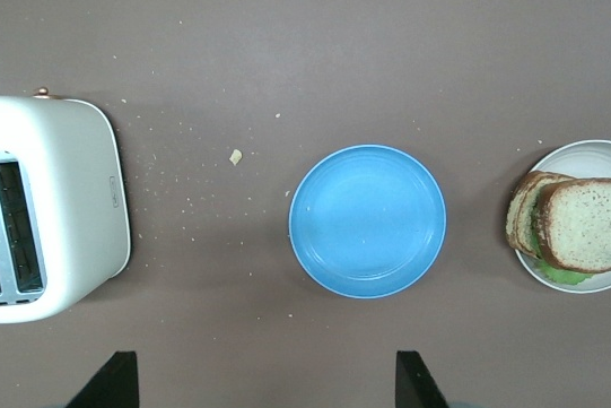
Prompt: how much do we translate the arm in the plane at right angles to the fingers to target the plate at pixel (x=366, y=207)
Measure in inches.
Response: Right 4.0 in, then up 0.4 in.

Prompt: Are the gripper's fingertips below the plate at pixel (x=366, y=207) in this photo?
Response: Yes.

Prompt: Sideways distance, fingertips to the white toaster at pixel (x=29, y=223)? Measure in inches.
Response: Left 10.1 in.

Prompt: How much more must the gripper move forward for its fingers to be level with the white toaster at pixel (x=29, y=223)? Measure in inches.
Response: 10.7 in.

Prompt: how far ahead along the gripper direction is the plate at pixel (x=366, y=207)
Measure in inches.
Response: 16.0 in.

